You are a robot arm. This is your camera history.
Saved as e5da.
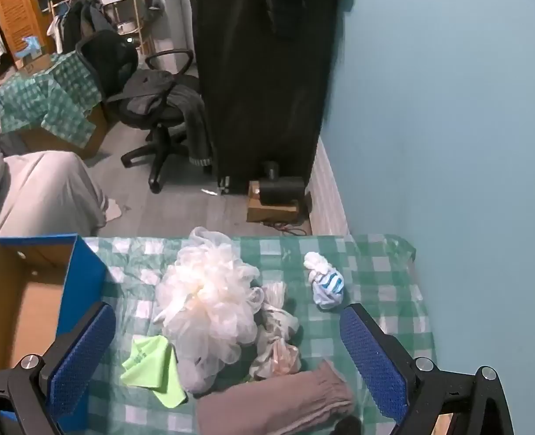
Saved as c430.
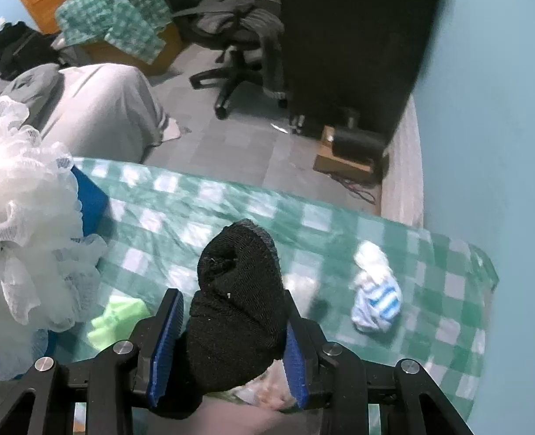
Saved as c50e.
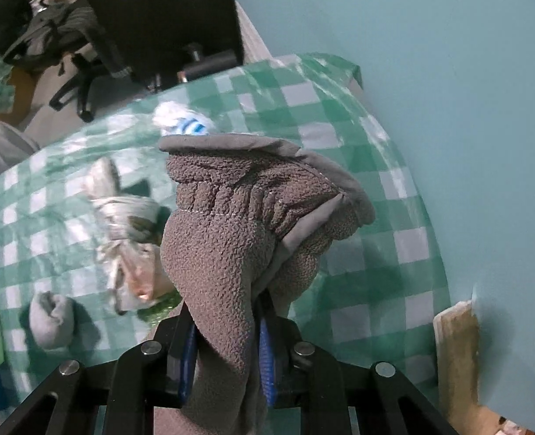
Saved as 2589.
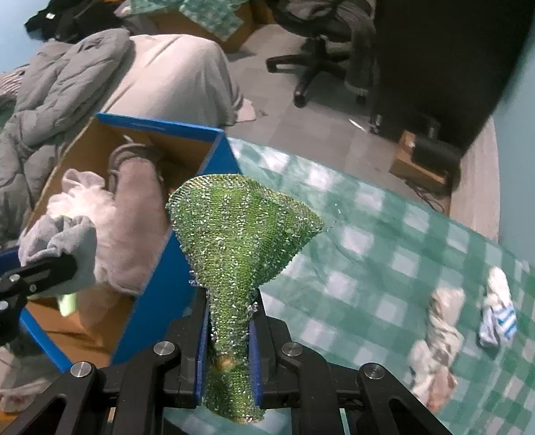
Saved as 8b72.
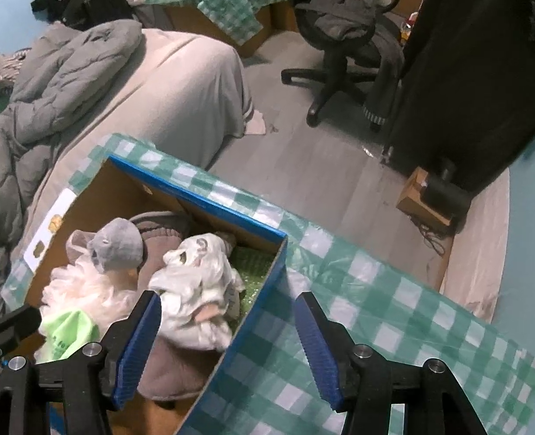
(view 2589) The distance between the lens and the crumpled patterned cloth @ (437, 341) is 9.0 in.
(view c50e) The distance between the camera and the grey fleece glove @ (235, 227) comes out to 3.8 in.
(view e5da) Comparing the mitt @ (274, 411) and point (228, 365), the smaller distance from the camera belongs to the mitt @ (274, 411).
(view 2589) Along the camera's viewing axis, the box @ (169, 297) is 10.3 in out.
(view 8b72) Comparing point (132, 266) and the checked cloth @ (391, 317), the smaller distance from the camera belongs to point (132, 266).
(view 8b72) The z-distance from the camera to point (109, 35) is 29.5 in.
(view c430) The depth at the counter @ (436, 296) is 11.1 in.
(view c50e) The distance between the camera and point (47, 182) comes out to 10.2 in.
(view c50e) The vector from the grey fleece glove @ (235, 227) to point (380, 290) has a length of 7.0 in.
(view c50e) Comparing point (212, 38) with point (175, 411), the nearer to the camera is point (175, 411).
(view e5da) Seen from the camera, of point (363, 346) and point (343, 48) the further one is point (343, 48).
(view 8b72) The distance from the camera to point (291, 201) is 44.7 in.
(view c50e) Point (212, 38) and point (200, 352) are 44.4 in apart.
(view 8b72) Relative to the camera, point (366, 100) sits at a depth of 43.4 in.
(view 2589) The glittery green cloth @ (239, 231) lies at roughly 4.3 in from the camera.
